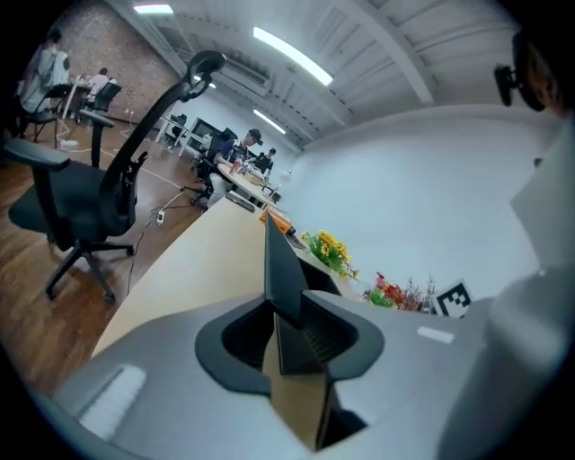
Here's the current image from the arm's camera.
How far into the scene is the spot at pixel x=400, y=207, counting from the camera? 92.0 cm
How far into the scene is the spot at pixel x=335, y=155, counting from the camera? 237.0 cm
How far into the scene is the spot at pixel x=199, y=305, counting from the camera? 16.5 cm
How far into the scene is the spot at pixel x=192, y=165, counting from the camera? 313.9 cm
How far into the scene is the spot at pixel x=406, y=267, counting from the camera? 69.6 cm
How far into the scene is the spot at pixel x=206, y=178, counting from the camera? 172.5 cm
